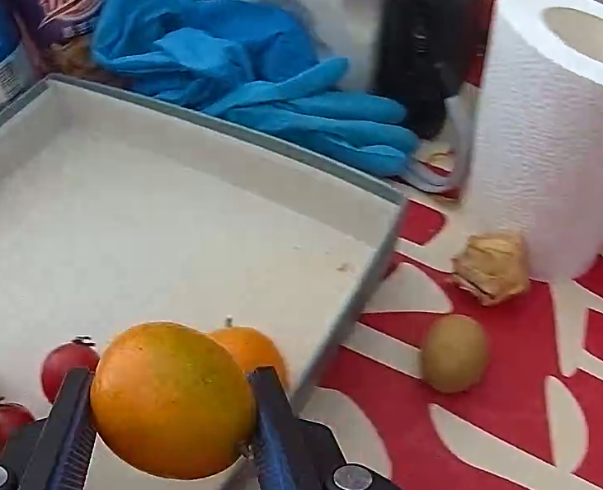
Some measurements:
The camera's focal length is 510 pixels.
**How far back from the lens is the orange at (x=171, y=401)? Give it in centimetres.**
Looking through the camera, the orange at (x=171, y=401) is about 9.4 cm away.

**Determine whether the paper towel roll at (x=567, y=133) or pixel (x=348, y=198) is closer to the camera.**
In the depth comparison of the paper towel roll at (x=567, y=133) and pixel (x=348, y=198), the closer one is the paper towel roll at (x=567, y=133).

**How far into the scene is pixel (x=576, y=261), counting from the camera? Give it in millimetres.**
The z-distance from the camera to pixel (x=576, y=261) is 199 mm.

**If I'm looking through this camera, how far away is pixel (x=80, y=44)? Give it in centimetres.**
Pixel (x=80, y=44) lies at roughly 25.5 cm from the camera.

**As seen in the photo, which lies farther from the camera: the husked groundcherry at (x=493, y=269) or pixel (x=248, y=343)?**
Of the husked groundcherry at (x=493, y=269) and pixel (x=248, y=343), the more remote from the camera is the husked groundcherry at (x=493, y=269).

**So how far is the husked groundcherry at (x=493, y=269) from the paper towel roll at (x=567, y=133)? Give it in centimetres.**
The estimated distance from the paper towel roll at (x=567, y=133) to the husked groundcherry at (x=493, y=269) is 5.9 cm.

